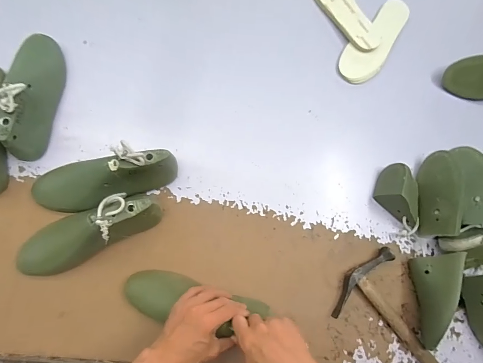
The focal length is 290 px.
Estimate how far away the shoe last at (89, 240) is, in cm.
46.8
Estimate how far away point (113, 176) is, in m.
0.446
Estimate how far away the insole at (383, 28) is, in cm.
61.2
